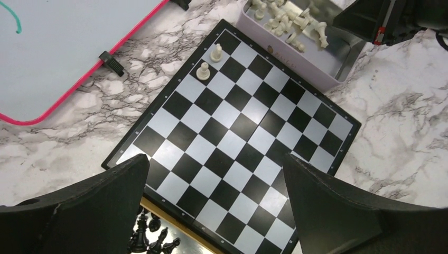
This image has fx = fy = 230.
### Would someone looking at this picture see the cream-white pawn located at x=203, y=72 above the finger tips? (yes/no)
Yes.

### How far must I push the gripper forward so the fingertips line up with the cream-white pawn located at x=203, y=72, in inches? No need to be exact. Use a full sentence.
In the pointing direction, the distance still to close between the jaws and the cream-white pawn located at x=203, y=72 is 7 in.

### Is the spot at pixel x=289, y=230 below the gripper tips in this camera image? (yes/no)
Yes.

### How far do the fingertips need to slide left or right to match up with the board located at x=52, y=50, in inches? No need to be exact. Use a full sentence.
The off-center distance of the board located at x=52, y=50 from the gripper centerline is 8 in to the left.

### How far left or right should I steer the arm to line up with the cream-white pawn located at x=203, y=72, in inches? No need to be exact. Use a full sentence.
To be in line with the cream-white pawn located at x=203, y=72, the fingertips should slide 1 in to the left.

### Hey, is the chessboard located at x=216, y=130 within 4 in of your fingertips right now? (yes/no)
no

